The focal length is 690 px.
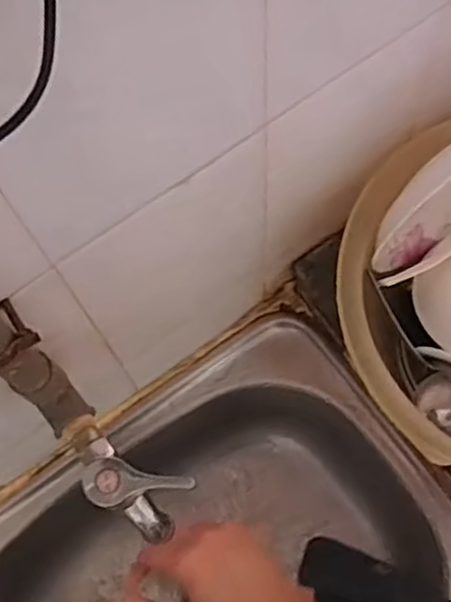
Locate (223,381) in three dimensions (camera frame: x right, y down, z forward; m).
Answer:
(-0.002, 0.079, 0.665)

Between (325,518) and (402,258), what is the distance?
0.311 meters

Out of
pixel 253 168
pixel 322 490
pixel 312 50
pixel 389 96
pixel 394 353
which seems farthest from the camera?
pixel 322 490

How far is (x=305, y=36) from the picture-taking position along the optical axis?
387 millimetres

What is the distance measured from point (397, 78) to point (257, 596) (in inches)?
14.80

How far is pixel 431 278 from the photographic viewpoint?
569mm

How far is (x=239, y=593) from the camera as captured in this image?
45.7 cm

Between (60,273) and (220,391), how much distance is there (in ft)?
0.932

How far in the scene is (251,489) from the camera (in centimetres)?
76.9

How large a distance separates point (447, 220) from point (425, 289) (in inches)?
3.73

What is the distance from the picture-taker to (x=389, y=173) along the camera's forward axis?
0.556m

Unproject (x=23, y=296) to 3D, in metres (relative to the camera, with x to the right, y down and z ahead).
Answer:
(-0.114, -0.001, 0.409)

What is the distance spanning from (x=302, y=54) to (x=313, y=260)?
26.3 centimetres

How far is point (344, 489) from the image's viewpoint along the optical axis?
73.9 cm

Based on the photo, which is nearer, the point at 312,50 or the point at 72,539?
the point at 312,50

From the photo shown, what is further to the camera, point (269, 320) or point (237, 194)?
point (269, 320)

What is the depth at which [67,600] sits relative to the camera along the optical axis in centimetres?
75.0

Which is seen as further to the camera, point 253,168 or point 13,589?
point 13,589

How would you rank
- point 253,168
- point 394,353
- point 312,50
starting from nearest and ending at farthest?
point 312,50 < point 253,168 < point 394,353

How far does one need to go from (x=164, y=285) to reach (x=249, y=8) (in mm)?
233

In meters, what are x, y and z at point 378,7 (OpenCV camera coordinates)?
(0.086, -0.161, 0.410)

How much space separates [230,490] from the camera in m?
0.769

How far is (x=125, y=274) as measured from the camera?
473 mm
